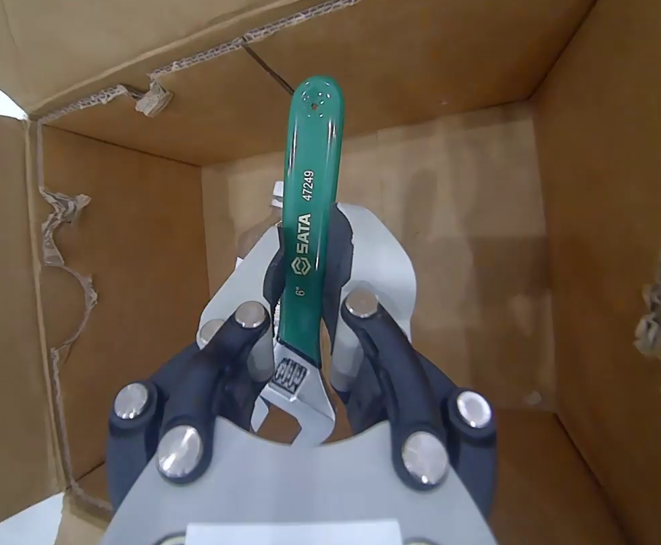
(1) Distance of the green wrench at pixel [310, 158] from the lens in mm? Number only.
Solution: 111
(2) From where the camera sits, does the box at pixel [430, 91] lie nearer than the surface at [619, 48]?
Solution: No
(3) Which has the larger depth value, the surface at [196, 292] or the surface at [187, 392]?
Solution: surface at [196, 292]
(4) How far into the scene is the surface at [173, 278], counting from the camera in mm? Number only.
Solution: 275
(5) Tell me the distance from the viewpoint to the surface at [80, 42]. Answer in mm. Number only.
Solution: 131
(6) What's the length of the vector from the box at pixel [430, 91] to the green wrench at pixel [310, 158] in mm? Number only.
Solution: 128
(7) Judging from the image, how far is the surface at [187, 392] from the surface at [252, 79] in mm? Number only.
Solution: 153
